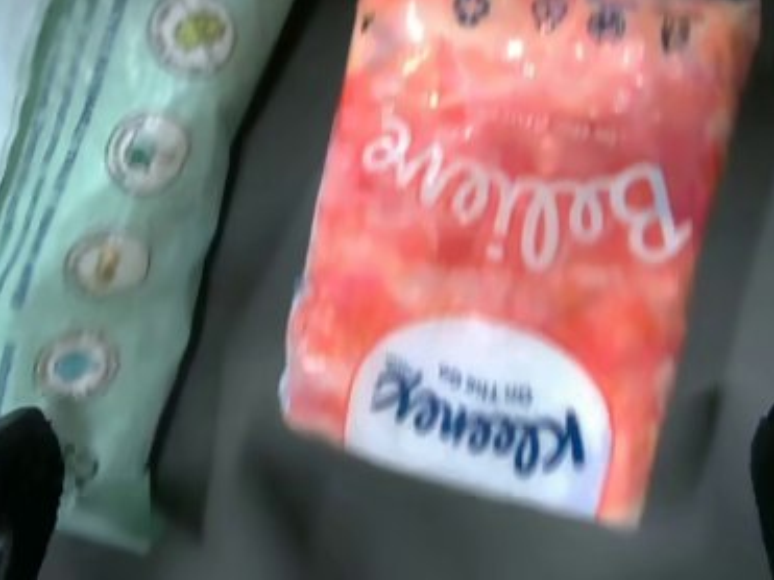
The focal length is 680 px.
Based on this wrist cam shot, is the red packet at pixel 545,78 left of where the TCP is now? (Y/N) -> N.
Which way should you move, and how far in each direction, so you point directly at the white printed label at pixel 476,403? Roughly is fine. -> Right 1 centimetre, then up 1 centimetre.
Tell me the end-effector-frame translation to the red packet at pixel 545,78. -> Shift 1.8 cm to the right, 4.9 cm up and 1.3 cm forward.
